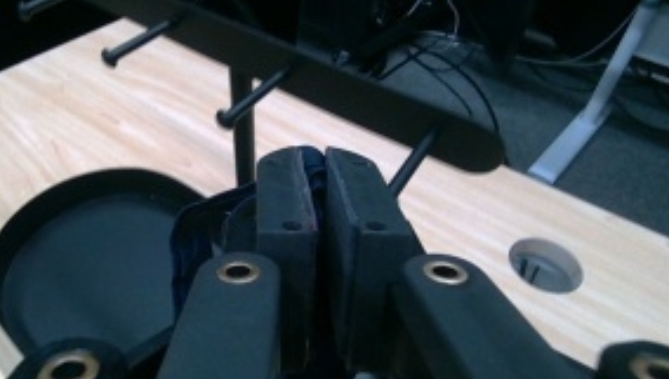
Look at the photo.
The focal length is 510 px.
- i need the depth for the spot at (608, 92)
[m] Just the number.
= 1.501
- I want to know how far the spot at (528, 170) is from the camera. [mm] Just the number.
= 1411
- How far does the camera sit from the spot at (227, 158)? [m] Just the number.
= 0.446
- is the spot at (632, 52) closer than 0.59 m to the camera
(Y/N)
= N
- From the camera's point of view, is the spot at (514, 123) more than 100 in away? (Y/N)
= N
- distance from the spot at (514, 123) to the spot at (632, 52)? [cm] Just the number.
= 34.0
